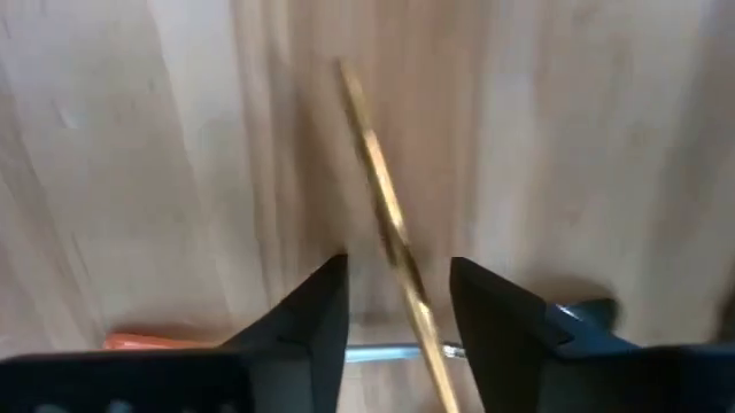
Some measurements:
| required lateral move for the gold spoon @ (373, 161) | left |
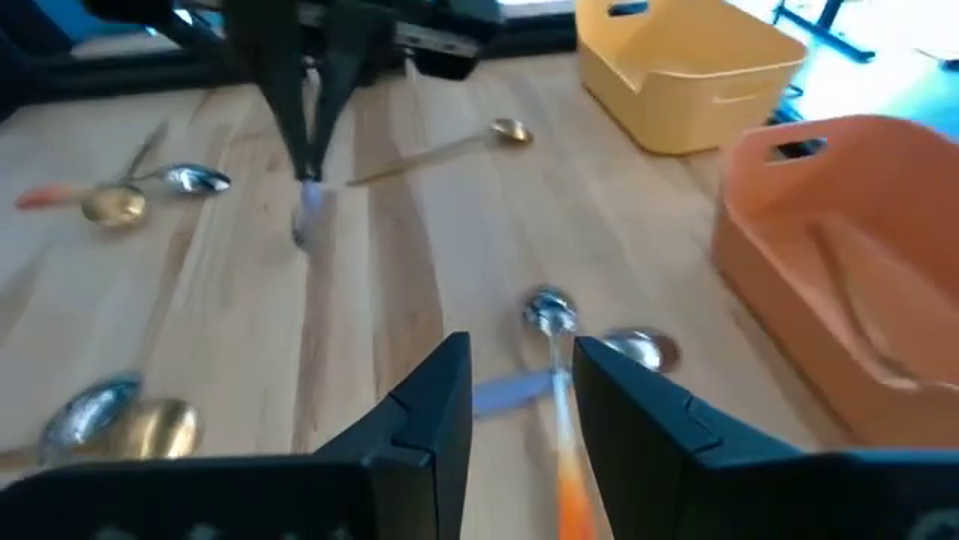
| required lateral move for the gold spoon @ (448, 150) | left |
